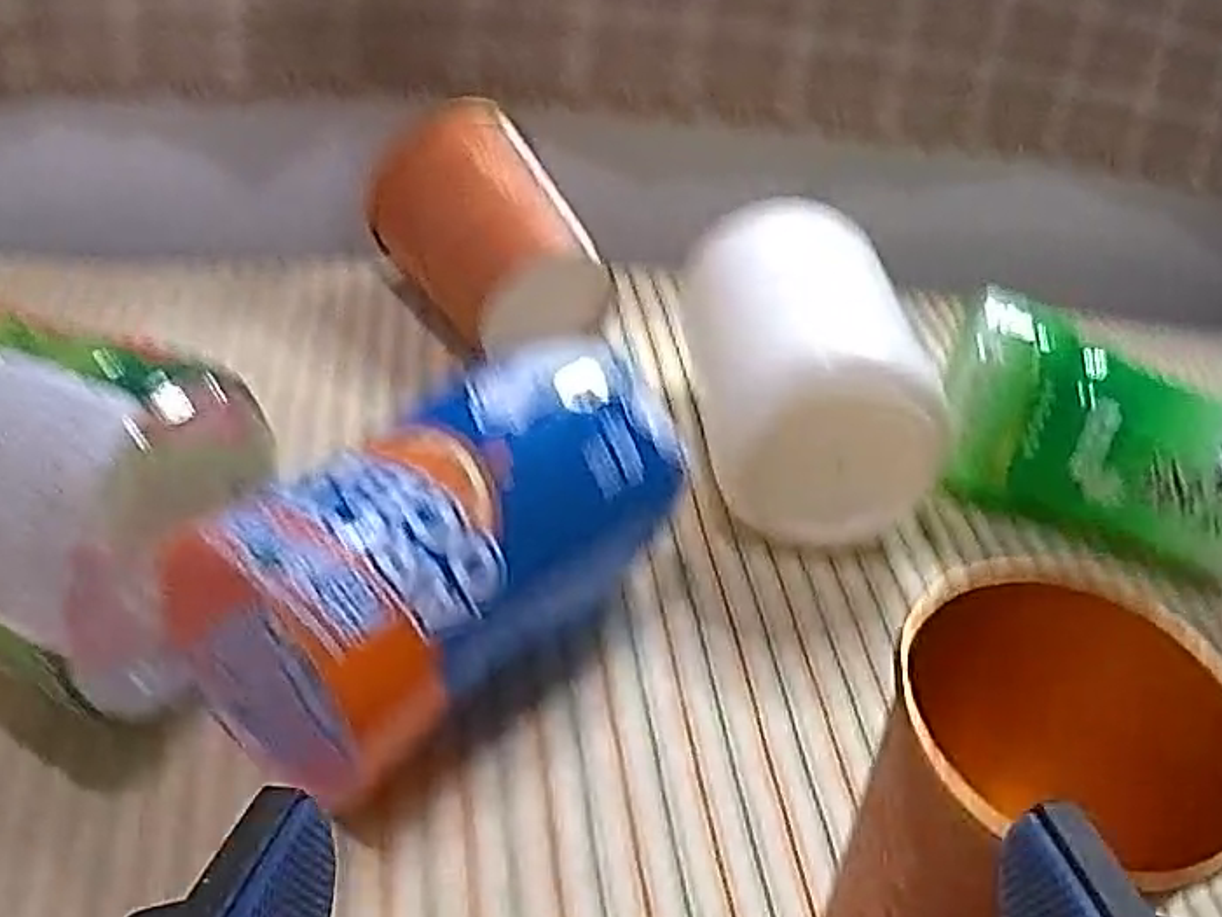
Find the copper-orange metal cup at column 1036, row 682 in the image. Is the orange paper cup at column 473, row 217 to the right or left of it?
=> left
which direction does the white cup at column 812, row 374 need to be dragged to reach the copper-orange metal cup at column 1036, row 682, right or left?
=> right
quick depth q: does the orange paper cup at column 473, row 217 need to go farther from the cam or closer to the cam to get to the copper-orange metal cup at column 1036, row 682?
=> closer
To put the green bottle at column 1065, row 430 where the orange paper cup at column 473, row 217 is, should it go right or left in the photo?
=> left
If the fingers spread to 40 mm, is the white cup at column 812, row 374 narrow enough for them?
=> no
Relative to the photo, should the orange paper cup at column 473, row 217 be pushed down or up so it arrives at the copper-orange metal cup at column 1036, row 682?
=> down
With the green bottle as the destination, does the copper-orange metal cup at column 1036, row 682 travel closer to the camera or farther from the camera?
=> farther
